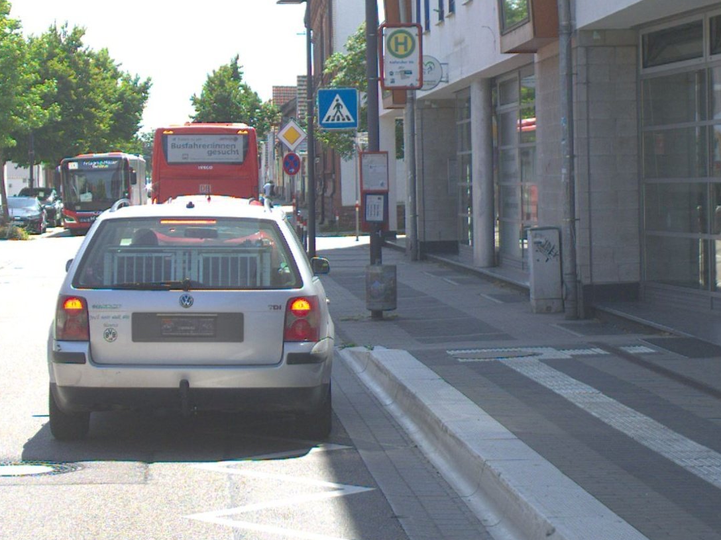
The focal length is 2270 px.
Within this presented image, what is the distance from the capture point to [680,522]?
9.45 m

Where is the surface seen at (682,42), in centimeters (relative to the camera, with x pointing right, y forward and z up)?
(350, 2484, 246)

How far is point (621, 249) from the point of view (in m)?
25.1

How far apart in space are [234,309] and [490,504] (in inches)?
90.3

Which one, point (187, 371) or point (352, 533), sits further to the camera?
point (187, 371)

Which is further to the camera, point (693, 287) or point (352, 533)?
point (693, 287)

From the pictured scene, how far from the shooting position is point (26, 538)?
1007 centimetres

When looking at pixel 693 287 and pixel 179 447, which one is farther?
pixel 693 287

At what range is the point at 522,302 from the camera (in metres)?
28.8

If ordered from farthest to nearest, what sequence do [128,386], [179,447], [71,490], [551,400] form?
1. [551,400]
2. [179,447]
3. [128,386]
4. [71,490]

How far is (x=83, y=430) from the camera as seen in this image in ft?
44.4

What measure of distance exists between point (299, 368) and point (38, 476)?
1.62m

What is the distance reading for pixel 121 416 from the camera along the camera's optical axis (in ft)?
45.4

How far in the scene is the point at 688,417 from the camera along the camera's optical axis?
13572 millimetres

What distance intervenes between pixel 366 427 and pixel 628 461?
360 centimetres

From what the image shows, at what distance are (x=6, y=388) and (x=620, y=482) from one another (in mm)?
8082

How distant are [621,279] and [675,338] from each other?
13.2 feet

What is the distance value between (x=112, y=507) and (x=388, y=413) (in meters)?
5.05

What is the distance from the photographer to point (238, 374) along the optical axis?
12777 millimetres

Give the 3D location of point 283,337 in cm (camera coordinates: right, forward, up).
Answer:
(-44, 1289, -38)

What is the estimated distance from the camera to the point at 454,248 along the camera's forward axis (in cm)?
4511

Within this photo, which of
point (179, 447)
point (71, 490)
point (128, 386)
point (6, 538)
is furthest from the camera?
point (179, 447)

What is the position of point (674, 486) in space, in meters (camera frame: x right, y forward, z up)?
(1.45, 10.58, -1.00)
